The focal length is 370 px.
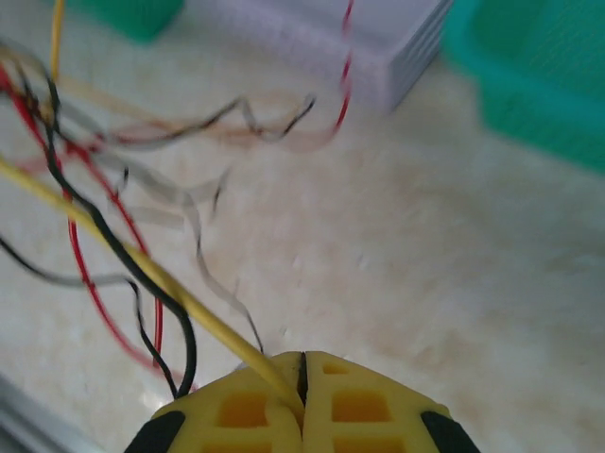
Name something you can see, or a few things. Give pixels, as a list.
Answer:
- yellow strand (213, 326)

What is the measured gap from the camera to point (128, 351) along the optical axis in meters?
0.304

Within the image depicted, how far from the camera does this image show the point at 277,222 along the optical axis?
308 mm

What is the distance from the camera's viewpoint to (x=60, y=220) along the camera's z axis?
35.8 cm

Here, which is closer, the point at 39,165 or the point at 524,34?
the point at 524,34

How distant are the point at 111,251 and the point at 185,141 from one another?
123mm

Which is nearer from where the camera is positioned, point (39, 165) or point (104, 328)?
point (104, 328)

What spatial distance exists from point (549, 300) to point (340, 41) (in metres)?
0.224

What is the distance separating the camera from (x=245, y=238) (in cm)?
31.0

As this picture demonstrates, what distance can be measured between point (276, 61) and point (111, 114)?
18.1 cm

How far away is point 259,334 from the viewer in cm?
28.4

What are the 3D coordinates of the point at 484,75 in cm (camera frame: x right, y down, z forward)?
(9.5, -8.1, 19.3)

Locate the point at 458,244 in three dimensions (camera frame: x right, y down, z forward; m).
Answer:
(0.114, 0.011, 0.271)

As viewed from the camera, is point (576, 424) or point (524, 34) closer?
point (576, 424)

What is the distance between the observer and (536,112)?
0.712 feet

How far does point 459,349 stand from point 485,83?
169 mm

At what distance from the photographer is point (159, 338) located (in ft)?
0.987

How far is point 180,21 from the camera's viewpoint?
399 mm
